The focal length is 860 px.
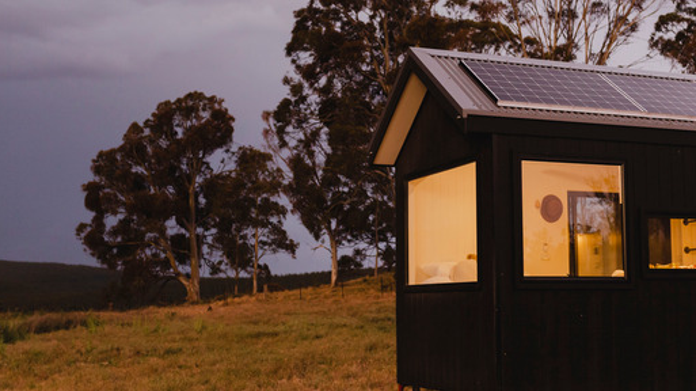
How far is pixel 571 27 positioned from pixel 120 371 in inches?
824

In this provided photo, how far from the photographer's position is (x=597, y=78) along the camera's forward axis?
33.1 feet

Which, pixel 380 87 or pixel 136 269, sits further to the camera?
pixel 136 269

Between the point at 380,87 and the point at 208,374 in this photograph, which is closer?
the point at 208,374

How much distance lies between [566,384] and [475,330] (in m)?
1.04

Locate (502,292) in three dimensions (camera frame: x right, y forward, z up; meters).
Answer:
(1.48, 8.13, -0.93)

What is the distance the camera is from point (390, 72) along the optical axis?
3713 cm

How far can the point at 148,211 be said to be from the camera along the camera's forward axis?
156 feet

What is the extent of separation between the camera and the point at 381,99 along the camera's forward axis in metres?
37.8

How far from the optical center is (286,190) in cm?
4301

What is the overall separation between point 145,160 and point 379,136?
4060cm

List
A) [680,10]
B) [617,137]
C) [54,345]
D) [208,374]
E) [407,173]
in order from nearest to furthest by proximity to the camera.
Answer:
[617,137] → [407,173] → [208,374] → [54,345] → [680,10]

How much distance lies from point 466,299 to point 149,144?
4268cm

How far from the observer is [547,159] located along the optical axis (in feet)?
28.0

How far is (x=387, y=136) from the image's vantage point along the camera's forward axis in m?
10.6

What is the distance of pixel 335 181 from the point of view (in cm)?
4066

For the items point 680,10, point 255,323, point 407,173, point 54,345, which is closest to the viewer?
point 407,173

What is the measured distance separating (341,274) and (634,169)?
35.0 meters

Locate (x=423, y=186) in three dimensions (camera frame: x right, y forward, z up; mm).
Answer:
(933, 10502, 108)

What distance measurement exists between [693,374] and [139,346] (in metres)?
15.8

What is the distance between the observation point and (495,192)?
27.0ft

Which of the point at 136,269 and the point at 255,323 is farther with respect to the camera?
the point at 136,269

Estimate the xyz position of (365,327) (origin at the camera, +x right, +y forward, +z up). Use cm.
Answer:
(52, 2494, -385)
